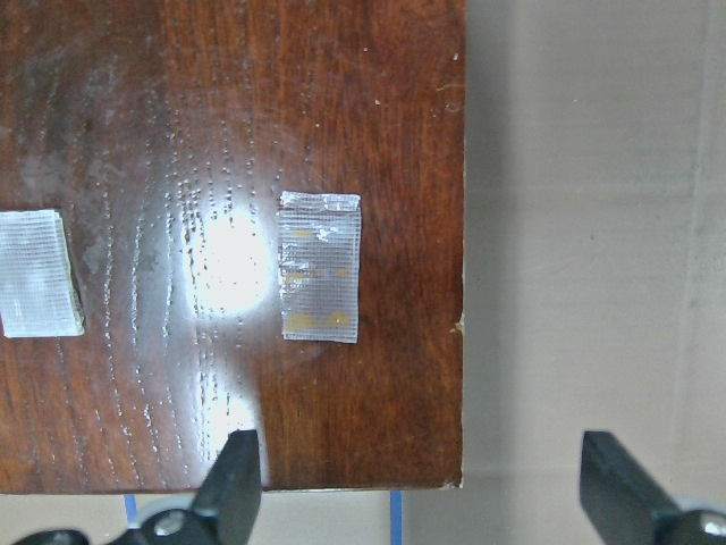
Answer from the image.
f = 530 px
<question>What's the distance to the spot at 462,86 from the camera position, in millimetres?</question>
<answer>Approximately 198 mm</answer>
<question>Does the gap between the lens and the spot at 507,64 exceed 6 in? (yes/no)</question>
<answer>Yes</answer>
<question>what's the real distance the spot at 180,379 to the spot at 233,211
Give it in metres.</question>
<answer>Approximately 0.075 m</answer>
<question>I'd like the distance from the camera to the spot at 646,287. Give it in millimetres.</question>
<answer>Approximately 414 mm</answer>
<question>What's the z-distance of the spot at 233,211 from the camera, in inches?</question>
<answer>Approximately 8.2 in</answer>
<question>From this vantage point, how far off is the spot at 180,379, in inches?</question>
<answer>Approximately 8.8 in</answer>
